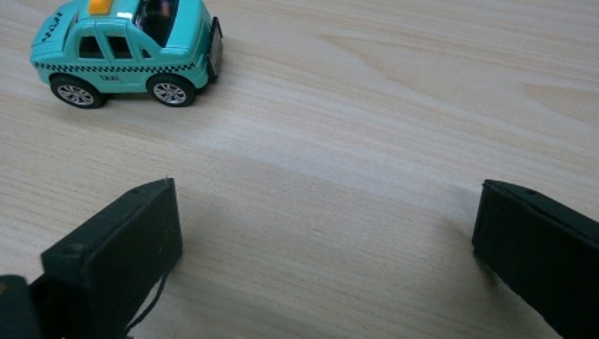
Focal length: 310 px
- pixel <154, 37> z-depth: 4.1 in
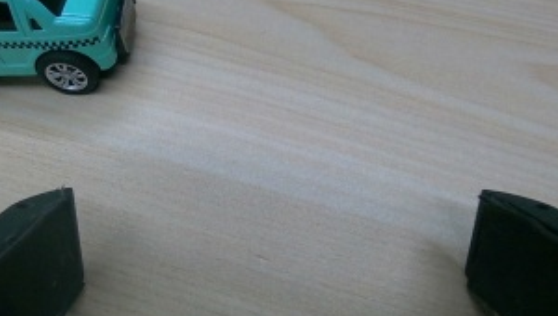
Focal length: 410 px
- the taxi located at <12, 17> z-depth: 3.9 in
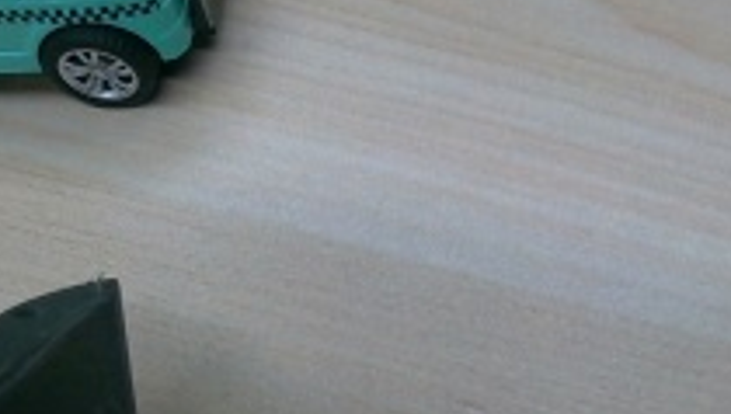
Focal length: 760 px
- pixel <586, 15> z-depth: 5.2 in
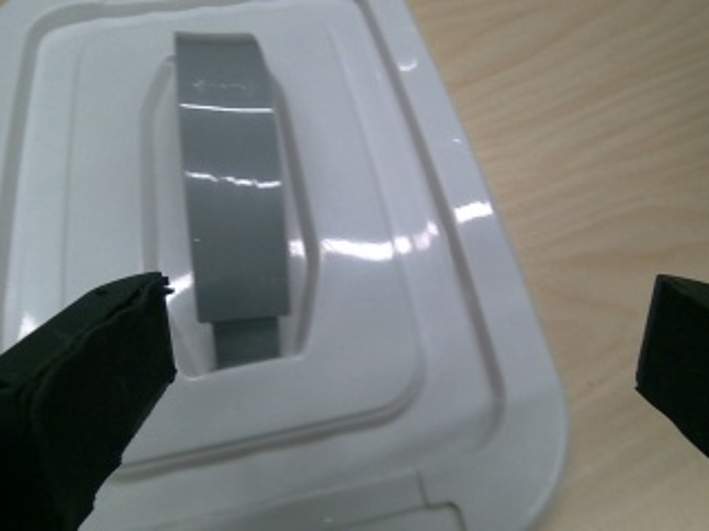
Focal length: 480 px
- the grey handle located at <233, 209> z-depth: 4.8 in
